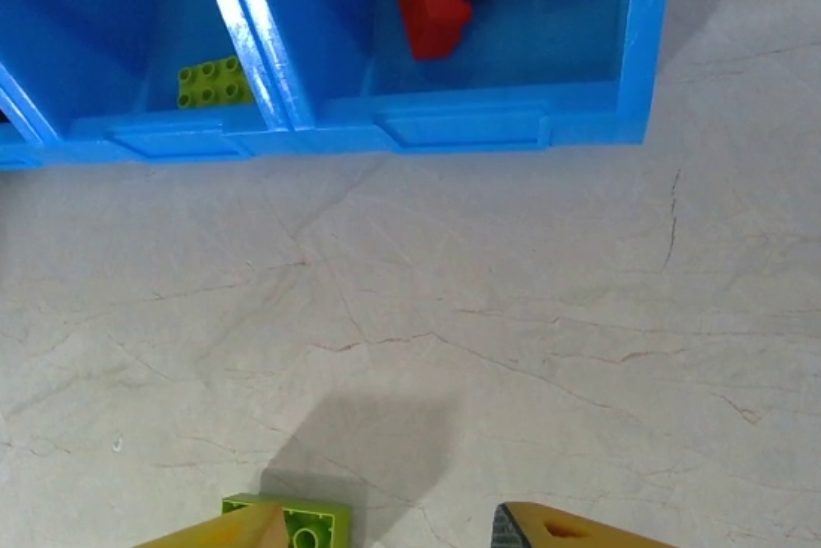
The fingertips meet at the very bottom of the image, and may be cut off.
Along the approach direction, how far is the green lego at (317, 524) past the fingertips? (Unit: centimeters) Round it.

14

How does the arm need to move the fingertips, in the gripper frame, to reach the blue bin at (78, 42)? (Unit: centimeters) Round it.

left: 17 / up: 7 / forward: 29

The green lego at (317, 524) sideways from the fingers: how far? (Unit: centimeters) Round it.

left: 3

